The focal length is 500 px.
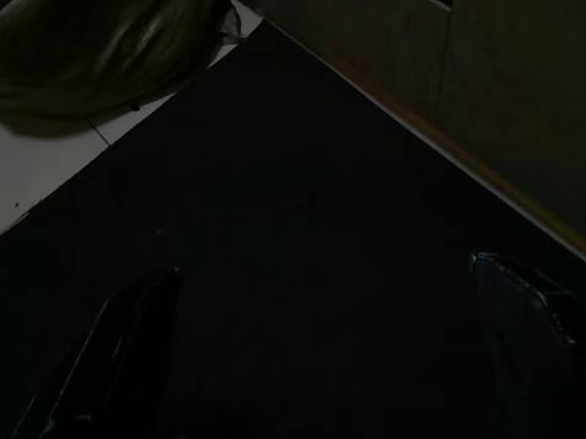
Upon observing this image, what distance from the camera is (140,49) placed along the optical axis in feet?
3.003

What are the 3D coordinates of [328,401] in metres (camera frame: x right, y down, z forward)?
(0.051, 0.261, 0.721)

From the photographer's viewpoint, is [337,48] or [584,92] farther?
[337,48]

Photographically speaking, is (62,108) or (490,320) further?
(62,108)

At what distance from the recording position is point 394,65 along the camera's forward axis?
2.400 ft

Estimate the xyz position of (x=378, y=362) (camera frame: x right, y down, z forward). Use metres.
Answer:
(0.125, 0.205, 0.724)

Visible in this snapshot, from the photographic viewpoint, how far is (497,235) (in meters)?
0.758

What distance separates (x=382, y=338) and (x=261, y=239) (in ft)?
0.837

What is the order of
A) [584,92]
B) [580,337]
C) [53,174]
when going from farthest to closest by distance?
[53,174], [584,92], [580,337]

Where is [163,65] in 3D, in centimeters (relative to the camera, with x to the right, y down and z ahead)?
(-25.6, -30.6, 96.1)

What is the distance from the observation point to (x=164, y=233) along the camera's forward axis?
0.887 m

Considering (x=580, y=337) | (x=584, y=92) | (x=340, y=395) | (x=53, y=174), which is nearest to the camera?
(x=580, y=337)

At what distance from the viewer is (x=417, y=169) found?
826 mm

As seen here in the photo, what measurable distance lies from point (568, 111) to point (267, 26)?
66.0 centimetres

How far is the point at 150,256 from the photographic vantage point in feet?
2.875

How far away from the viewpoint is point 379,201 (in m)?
0.819

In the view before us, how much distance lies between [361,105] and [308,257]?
0.993ft

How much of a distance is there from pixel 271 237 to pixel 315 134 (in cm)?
21.0

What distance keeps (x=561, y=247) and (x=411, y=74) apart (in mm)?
338

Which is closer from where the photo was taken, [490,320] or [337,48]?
[490,320]

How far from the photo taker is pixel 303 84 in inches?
37.15

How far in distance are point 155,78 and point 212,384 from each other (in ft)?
1.955

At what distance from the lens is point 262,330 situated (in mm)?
780
